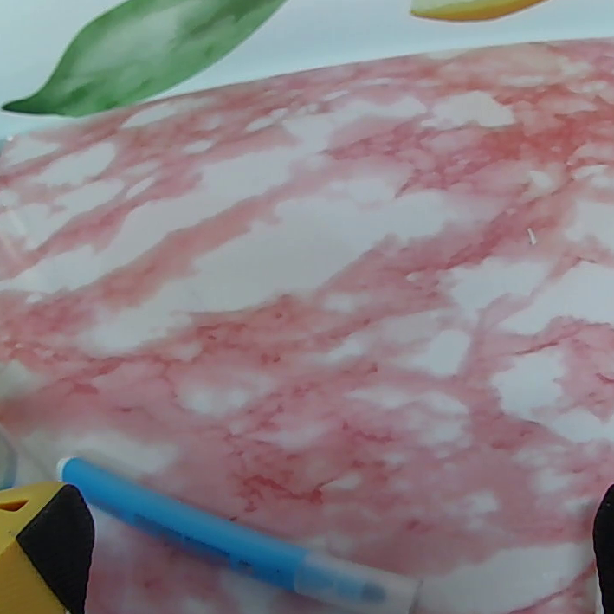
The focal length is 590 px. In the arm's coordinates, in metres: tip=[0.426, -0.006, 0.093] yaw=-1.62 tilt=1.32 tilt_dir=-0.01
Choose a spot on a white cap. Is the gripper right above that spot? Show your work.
White cap: at (353, 587)
Spot straight below the gripper: (358, 598)
Gap right in the picture ≈ -0.001 m
Gap up in the picture ≈ 0.004 m
Picture right, in the arm's axes = (cos(yaw), sin(yaw)) = (cos(-1.62), sin(-1.62)) = (-0.049, -0.999)
Picture up, in the arm's axes = (-sin(yaw), cos(yaw)) = (0.999, -0.049)
Move = gap right · picture right + gap up · picture up = -0.001 · (-0.049, -0.999) + 0.004 · (0.999, -0.049) = (0.004, 0.001) m
New position = tip + move = (0.426, -0.006) + (0.004, 0.001) = (0.430, -0.005) m
Length of the move = √(0.004² + 0.001²) = 0.004 m
Lined up (within 0.02 m)? 0.004 < 0.02, so yes
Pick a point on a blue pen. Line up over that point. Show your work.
Blue pen: at (296, 568)
Spot straight below the gripper: (358, 598)
Gap right in the picture ≈ -0.018 m
Gap up in the picture ≈ 0.010 m
Picture right, in the arm's axes = (cos(yaw), sin(yaw)) = (cos(-1.62), sin(-1.62)) = (-0.049, -0.999)
Picture up, in the arm's axes = (-sin(yaw), cos(yaw)) = (0.999, -0.049)
Move = gap right · picture right + gap up · picture up = -0.018 · (-0.049, -0.999) + 0.010 · (0.999, -0.049) = (0.011, 0.017) m
New position = tip + move = (0.426, -0.006) + (0.011, 0.017) = (0.437, 0.011) m
Length of the move = √(0.011² + 0.017²) = 0.02025 m
Lined up before the move (within 0.02 m)? 0.02025 ≥ 0.02, so no
